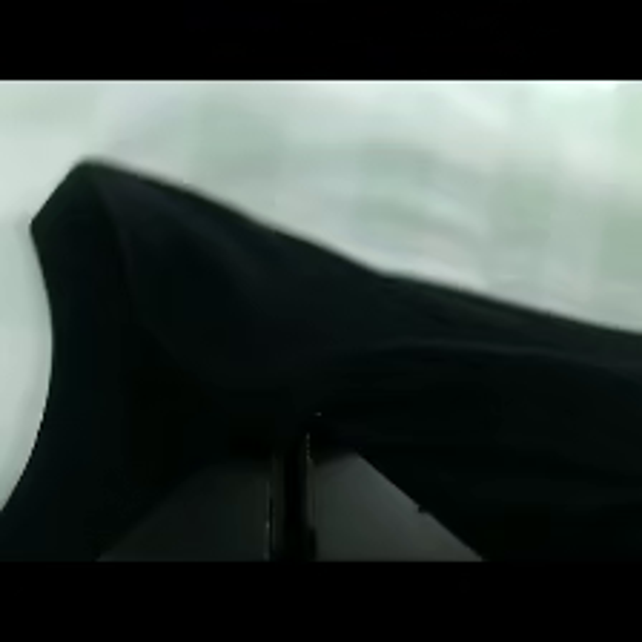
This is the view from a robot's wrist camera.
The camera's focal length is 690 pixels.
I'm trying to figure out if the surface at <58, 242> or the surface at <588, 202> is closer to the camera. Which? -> the surface at <58, 242>
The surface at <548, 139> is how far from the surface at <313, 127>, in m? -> ~0.140 m
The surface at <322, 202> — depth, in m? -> ~0.312 m
